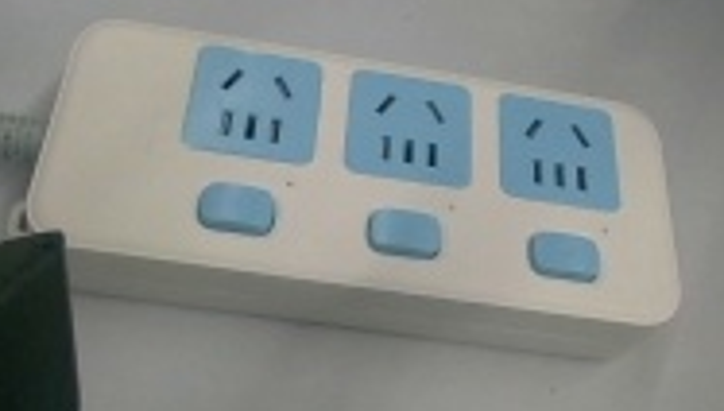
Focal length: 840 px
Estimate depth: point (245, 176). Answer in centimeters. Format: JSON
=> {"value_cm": 21.4}
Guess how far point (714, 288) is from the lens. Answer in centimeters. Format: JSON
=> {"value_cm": 25.6}
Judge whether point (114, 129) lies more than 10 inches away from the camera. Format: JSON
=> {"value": false}
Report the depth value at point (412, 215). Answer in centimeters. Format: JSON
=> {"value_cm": 21.4}
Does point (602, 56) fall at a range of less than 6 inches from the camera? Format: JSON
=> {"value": false}
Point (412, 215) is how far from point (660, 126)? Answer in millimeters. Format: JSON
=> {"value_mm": 116}
